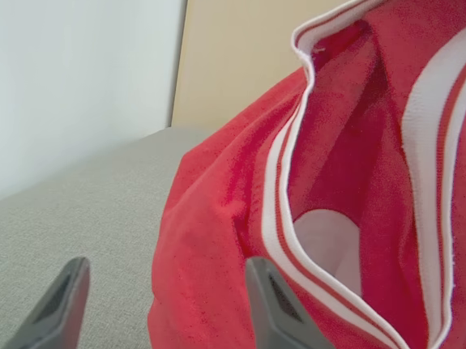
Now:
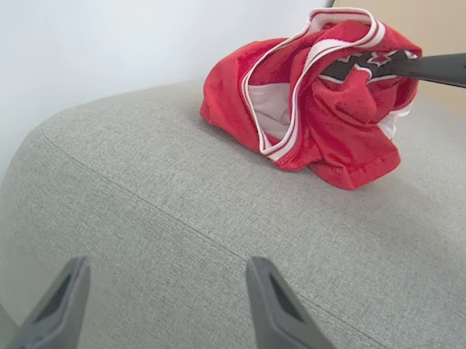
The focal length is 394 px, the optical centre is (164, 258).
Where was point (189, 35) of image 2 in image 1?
[19, 144]
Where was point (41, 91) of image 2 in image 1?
out of view
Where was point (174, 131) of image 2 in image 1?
out of view
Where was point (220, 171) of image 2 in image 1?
out of view
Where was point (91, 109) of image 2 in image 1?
out of view
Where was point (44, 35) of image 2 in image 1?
out of view
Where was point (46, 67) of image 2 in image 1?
out of view
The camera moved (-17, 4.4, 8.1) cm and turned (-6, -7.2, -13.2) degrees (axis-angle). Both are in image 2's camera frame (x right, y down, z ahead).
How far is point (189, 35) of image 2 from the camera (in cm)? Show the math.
Same point in image 1: (19, 144)
Lens distortion: small
Without the rotation = (19, 144) rotated by (6, 7.2, 13.2) degrees = (102, 78)
Parallax in x = 102 - 189 = -87 px
Pixels from centre = 102 - 164 = -62 px
Depth = (focal length * move right - pixels from centre * move ahead) / parallax = (394 * (-17) - (-62) * 8.1) / (-87) = (-6698 - (-502.2)) / (-87) = -6195.8 / (-87) = 71.2 cm
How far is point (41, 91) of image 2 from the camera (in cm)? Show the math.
Same point in image 1: out of view, so can't triangulate
Depth by eye ≈ 51.6 cm
